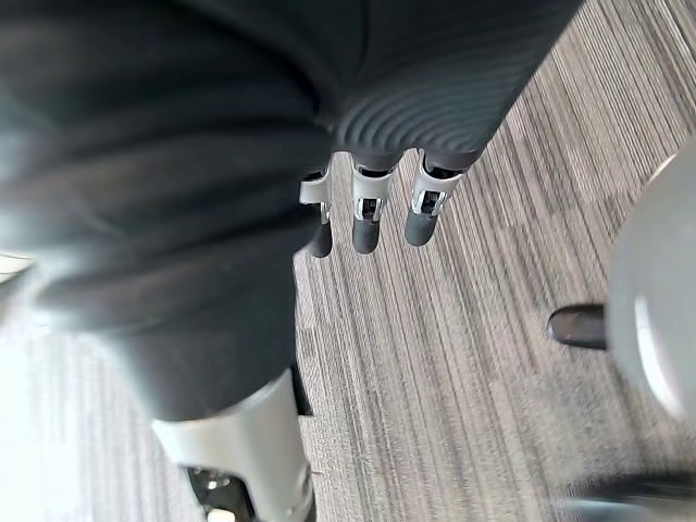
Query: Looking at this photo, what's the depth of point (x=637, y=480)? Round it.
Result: 0.46 m
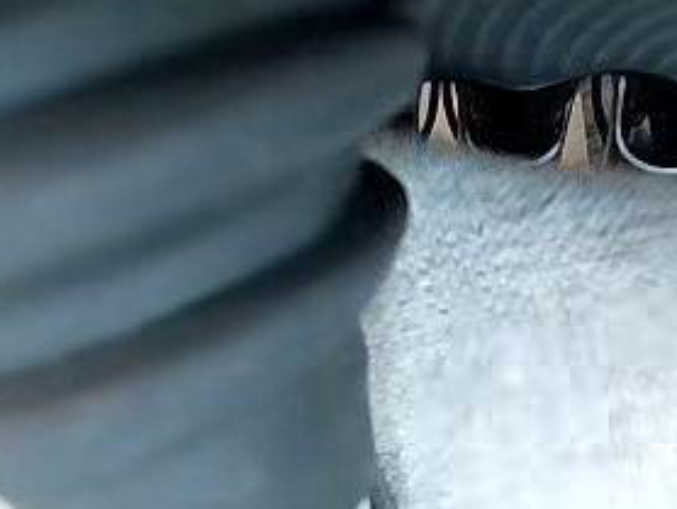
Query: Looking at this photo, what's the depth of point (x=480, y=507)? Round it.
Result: 0.09 m
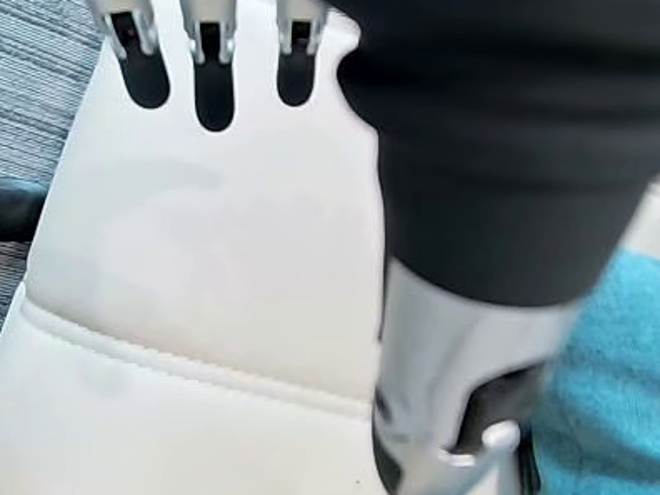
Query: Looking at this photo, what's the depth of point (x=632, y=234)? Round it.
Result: 0.37 m
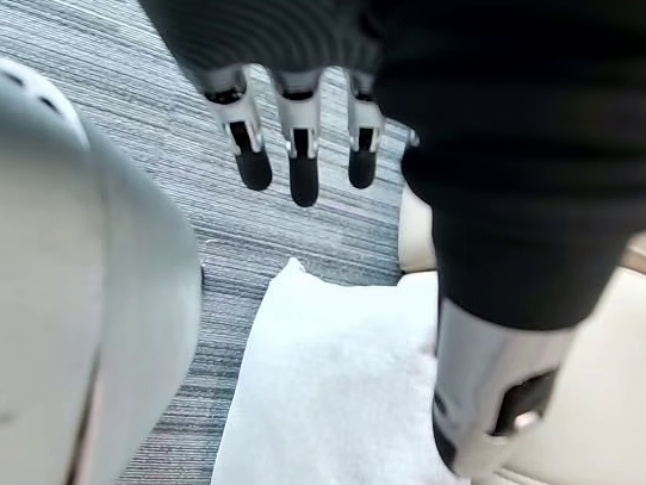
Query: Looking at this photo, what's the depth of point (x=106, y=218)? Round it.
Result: 0.12 m
